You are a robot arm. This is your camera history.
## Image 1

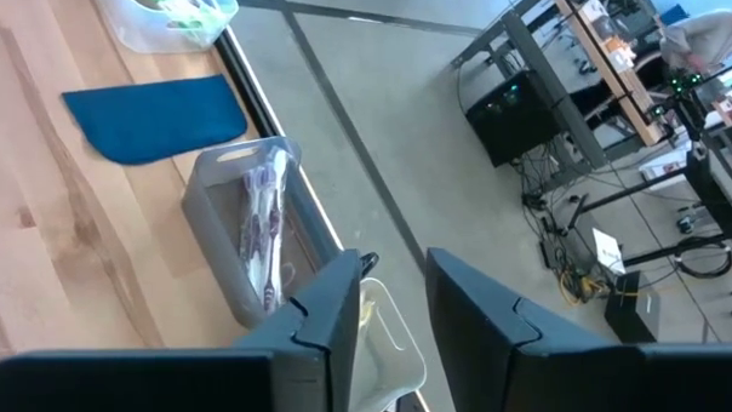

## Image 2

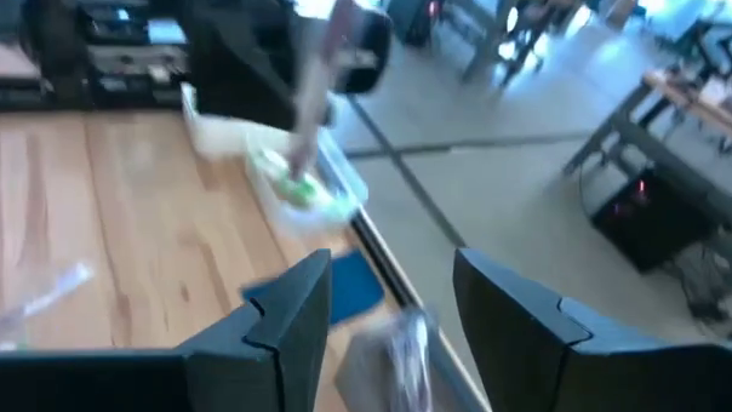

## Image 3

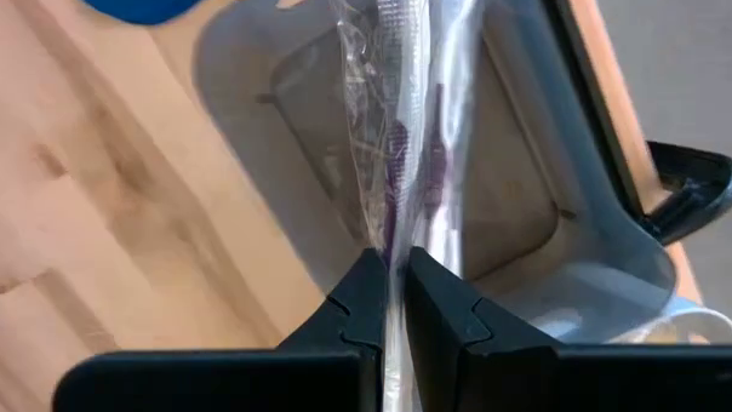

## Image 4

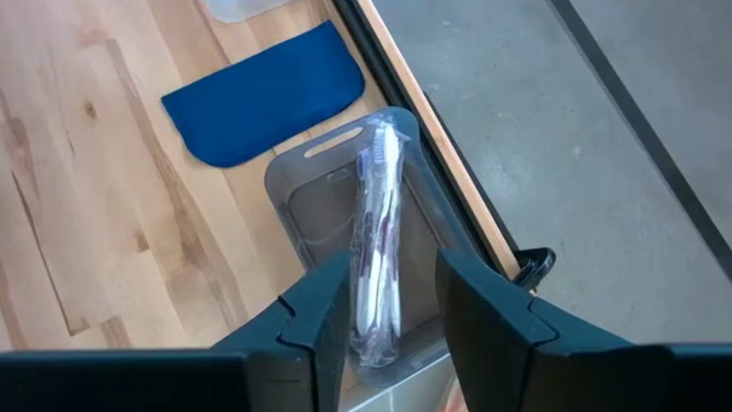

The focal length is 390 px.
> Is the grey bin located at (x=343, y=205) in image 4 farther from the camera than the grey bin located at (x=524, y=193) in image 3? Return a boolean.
true
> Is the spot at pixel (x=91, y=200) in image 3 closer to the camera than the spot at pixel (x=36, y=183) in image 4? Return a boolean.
true
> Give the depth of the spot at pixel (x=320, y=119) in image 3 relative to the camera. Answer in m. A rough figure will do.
around 0.2 meters
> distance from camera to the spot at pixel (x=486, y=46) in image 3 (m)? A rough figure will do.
around 0.2 meters
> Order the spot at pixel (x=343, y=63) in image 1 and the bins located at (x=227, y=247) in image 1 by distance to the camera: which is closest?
the bins located at (x=227, y=247) in image 1
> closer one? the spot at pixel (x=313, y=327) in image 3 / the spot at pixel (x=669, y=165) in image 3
the spot at pixel (x=313, y=327) in image 3
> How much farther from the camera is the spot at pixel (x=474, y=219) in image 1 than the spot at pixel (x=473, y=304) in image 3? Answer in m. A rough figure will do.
2.2 meters
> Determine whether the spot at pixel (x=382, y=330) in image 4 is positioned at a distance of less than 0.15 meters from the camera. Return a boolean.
false
